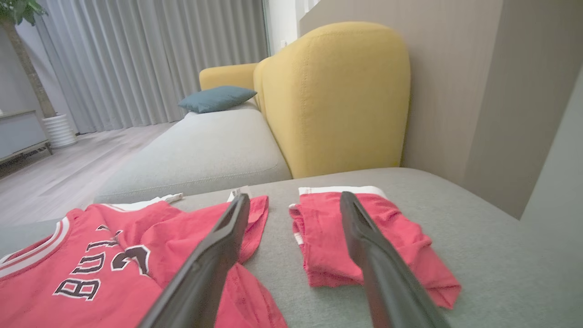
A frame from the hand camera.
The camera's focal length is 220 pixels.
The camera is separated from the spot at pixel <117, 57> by 9.9 ft.
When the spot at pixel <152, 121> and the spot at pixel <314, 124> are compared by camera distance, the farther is the spot at pixel <152, 121>.
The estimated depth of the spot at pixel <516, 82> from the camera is 1.3 ft.
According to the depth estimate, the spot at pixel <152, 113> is 11.1 ft from the camera.
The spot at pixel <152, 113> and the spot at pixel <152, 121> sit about 0.4 ft from each other.
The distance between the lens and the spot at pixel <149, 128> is 10.3 ft.
